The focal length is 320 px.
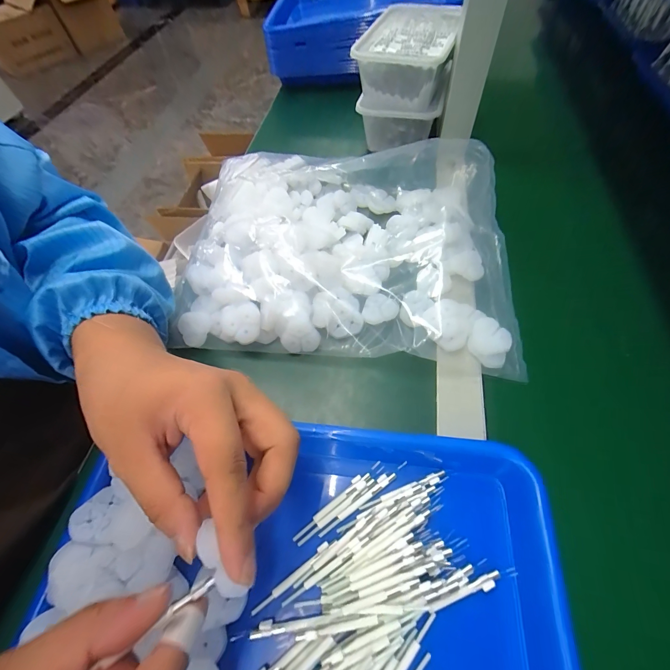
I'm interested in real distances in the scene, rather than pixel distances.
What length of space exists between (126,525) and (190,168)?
920mm

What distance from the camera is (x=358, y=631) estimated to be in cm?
19.8

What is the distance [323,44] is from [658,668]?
117.0cm

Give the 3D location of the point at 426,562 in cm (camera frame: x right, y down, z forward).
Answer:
(6.0, 15.1, 21.0)

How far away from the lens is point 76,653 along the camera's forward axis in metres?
0.124

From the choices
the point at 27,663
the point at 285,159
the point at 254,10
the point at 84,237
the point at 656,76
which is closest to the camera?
the point at 27,663

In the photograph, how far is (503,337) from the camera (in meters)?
0.293

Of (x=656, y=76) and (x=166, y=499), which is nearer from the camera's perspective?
(x=166, y=499)

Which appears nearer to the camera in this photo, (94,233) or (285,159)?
(94,233)

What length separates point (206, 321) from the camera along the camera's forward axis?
32.6 cm

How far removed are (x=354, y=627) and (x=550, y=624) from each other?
136mm

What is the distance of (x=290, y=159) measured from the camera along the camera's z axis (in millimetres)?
390

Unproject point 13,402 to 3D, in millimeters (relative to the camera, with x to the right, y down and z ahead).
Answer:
(-236, 49, 231)

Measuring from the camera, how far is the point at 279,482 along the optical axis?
0.173 meters

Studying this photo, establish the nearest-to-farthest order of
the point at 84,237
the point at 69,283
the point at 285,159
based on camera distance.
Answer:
the point at 69,283
the point at 84,237
the point at 285,159

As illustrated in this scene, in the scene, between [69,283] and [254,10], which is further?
[254,10]

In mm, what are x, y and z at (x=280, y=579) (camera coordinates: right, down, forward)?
(-38, 171, 221)

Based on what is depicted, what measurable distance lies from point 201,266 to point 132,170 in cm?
169.5

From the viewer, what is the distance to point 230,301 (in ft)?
1.057

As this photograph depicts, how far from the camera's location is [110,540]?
0.219 meters

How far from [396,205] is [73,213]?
0.333m

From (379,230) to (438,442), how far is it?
0.236m

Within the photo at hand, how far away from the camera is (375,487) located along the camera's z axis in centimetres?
24.3
